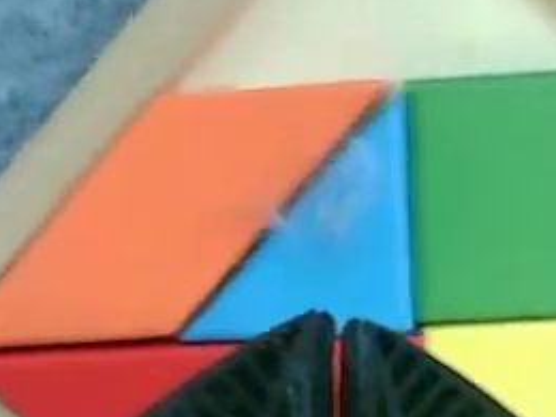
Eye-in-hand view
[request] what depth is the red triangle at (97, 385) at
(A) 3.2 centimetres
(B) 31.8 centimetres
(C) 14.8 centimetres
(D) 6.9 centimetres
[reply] C
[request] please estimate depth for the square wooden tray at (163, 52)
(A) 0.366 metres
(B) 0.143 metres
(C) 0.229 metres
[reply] B
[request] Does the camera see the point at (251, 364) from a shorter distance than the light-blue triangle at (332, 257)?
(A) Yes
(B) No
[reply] A
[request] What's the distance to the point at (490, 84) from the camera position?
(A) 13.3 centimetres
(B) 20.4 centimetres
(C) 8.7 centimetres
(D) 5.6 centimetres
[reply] A
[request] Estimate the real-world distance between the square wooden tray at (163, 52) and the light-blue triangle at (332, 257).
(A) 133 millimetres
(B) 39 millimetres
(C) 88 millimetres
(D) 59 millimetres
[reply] B
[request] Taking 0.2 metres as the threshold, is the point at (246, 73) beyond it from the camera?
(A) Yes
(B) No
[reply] B
